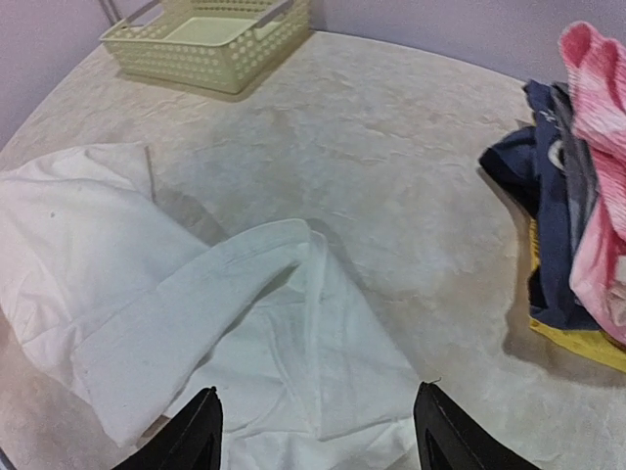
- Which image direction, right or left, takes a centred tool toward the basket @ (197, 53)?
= left
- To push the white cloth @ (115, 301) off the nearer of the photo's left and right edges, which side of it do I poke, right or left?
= right
